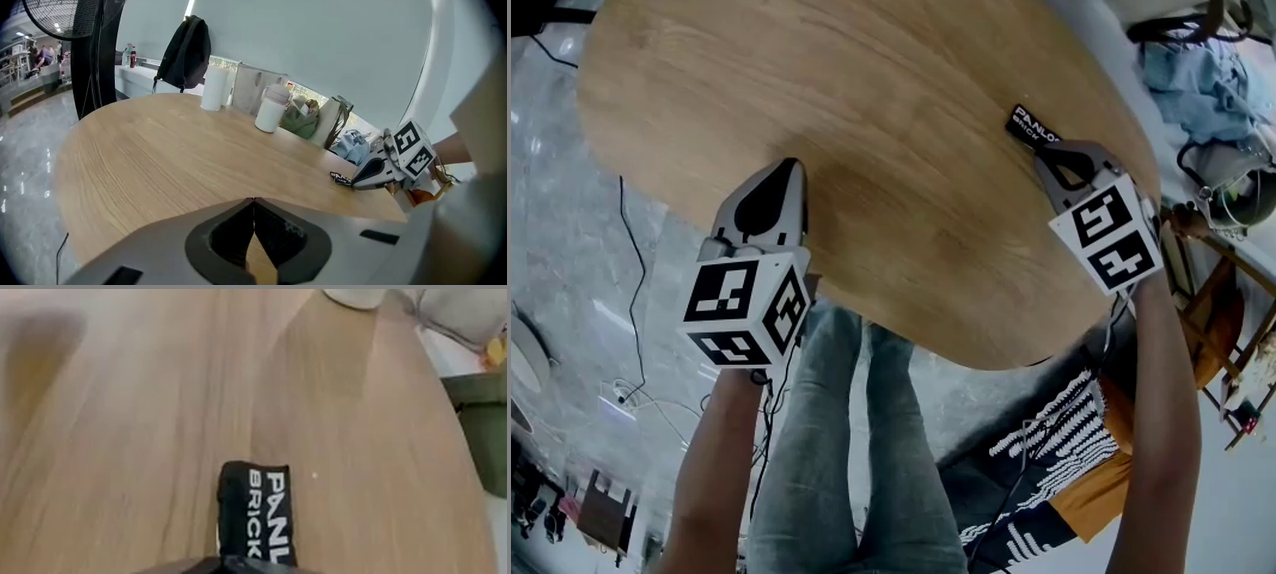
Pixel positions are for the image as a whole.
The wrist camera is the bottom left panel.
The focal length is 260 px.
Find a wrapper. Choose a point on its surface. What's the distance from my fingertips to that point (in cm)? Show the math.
Where the fingertips would meet: at (205, 555), depth ~ 10.7 cm
Wrapper: at (257, 505), depth ~ 12.9 cm
Ahead = object depth - fingertip depth = 12.9 - 10.7 = 2.2 cm
Right of the fingertips ~ 2.5 cm
Down from the fingertips ~ -1.6 cm
Distance = sqrt(ahead**2 + right**2 + down**2) = sqrt(2.2**2 + 2.5**2 + (-1.6)**2) = 3.7 cm
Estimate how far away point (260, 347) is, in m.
0.195
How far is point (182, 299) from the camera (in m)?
0.229
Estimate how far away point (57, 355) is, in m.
0.188
